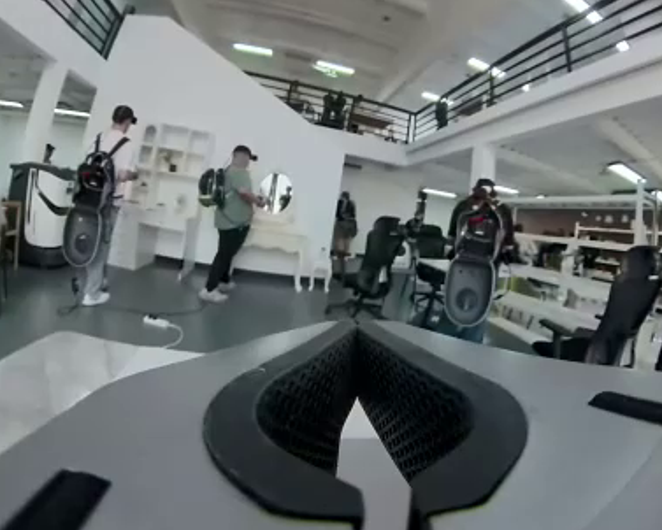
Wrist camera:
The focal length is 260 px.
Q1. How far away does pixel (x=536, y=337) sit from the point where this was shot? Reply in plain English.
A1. From where the picture was taken, pixel (x=536, y=337) is about 2.79m away.

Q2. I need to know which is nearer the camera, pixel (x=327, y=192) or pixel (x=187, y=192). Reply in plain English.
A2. Comparing how far pixel (x=327, y=192) and pixel (x=187, y=192) are from the camera, the nearer is pixel (x=187, y=192).

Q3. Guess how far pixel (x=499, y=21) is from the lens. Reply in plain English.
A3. Measured from the camera, pixel (x=499, y=21) is 3.41m away.

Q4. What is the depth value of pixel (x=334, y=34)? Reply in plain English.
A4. Seen from the camera, pixel (x=334, y=34) lies at a depth of 5.09m.

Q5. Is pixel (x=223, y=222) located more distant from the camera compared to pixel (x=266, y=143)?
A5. no

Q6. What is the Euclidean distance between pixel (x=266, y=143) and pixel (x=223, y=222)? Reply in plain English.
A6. From pixel (x=266, y=143) to pixel (x=223, y=222) it is 1.27m.

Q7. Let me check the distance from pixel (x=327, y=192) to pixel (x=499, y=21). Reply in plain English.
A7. A string stretched from pixel (x=327, y=192) to pixel (x=499, y=21) would measure 5.38m.

